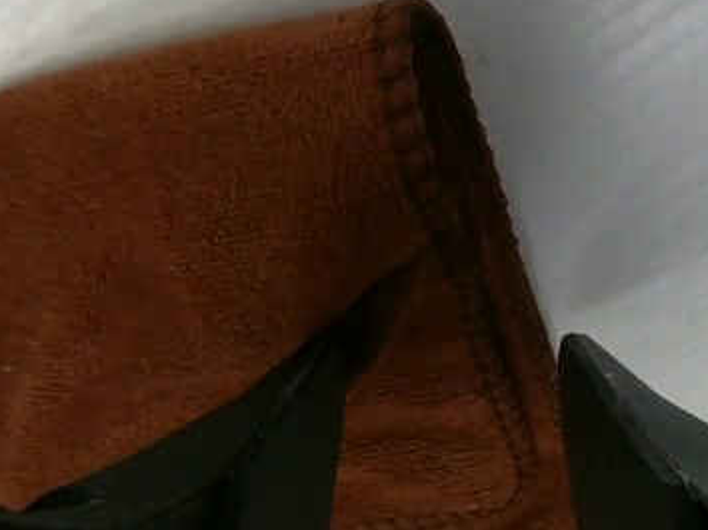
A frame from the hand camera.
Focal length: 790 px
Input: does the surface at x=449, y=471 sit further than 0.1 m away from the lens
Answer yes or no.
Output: Yes
